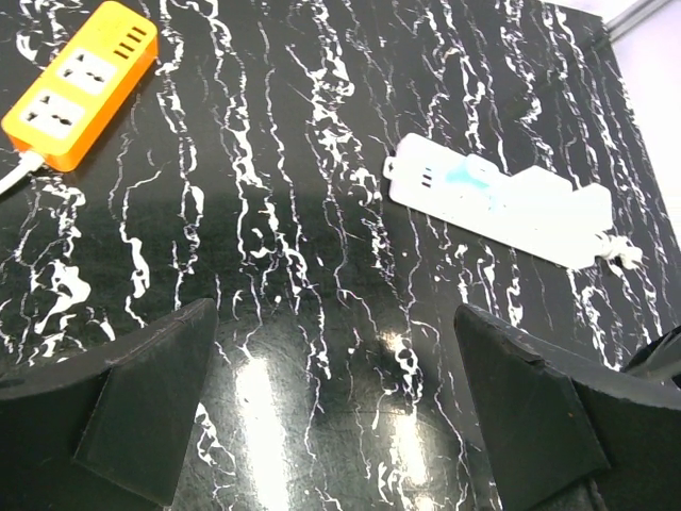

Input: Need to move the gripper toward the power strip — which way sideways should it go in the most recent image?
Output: right
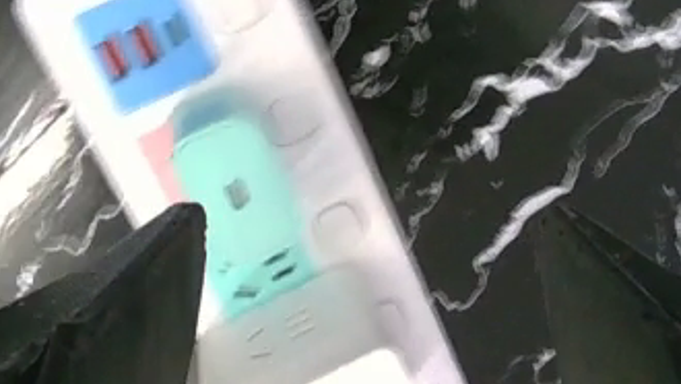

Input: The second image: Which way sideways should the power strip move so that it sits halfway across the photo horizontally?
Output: right
